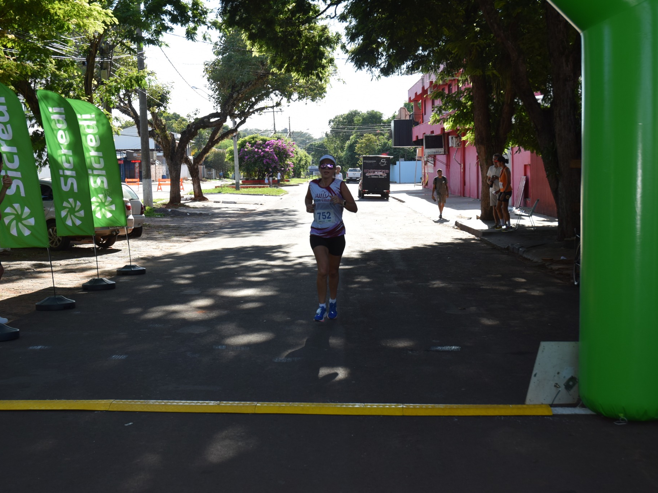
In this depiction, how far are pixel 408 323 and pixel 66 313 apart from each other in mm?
4061

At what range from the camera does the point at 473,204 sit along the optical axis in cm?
3099

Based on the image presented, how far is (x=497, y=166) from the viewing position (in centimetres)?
1761

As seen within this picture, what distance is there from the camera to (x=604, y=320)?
13.9 ft

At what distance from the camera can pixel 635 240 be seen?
408cm

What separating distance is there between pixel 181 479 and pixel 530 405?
2.41 metres

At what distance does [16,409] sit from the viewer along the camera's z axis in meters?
4.70

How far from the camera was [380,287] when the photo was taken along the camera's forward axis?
9.66 meters

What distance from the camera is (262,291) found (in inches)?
369

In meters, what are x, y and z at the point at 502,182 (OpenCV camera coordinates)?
(4.49, -1.66, 17.42)

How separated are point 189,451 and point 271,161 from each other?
5655 cm

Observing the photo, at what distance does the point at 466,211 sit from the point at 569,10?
875 inches

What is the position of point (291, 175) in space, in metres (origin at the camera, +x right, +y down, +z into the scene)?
(-3.94, -7.45, 71.47)

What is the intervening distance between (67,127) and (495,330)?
6.32 meters

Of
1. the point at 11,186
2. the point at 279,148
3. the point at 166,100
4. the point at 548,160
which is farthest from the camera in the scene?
the point at 279,148

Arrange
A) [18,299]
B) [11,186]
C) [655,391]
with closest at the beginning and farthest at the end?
[655,391] → [11,186] → [18,299]

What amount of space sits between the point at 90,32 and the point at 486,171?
1119 centimetres

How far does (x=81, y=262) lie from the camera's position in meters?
13.1

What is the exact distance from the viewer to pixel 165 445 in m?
4.04

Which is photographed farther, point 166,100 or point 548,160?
point 166,100

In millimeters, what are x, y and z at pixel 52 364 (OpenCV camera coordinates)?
(-2363, 1011, 5840)

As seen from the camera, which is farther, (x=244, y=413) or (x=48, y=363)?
(x=48, y=363)

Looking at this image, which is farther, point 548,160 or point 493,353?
point 548,160
